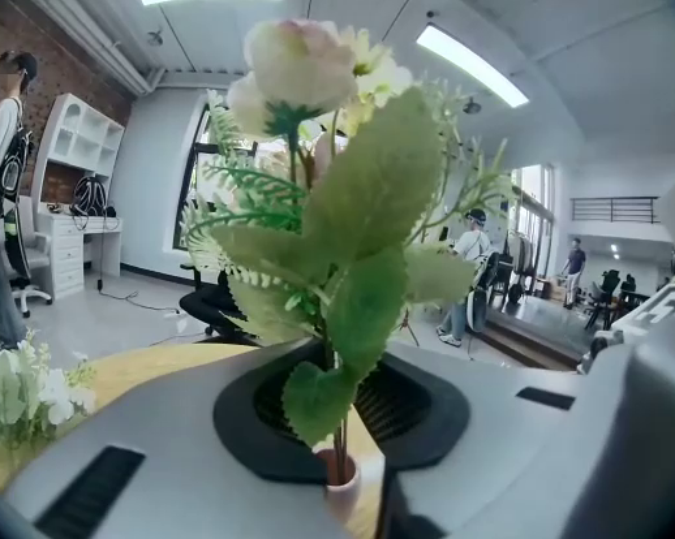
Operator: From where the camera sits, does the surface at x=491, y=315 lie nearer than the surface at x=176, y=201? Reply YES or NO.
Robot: NO.
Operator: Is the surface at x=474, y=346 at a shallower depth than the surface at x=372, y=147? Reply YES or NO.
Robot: NO.
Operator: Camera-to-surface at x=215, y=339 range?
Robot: 1.24 meters.
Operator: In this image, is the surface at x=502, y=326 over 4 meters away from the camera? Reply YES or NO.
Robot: NO.
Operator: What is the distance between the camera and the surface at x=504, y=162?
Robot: 2.33 meters.
